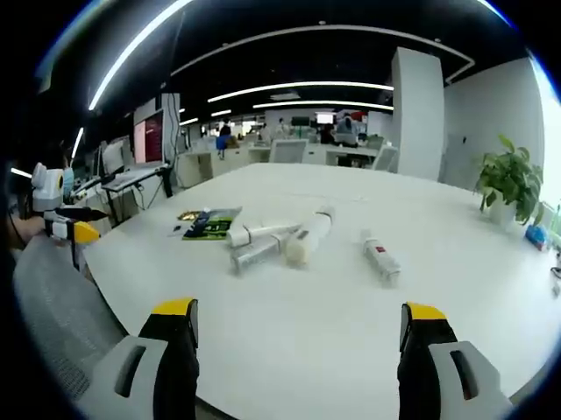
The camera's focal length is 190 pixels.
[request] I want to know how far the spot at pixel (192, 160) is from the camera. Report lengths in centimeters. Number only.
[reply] 334.1
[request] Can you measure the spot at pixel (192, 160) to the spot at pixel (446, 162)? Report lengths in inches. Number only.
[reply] 200.1
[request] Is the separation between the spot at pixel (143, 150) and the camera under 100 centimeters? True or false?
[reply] true
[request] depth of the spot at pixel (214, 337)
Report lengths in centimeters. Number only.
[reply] 17.0
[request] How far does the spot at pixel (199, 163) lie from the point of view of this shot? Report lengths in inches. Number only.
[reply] 136.2
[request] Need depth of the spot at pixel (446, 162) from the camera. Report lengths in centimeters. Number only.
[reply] 247.0
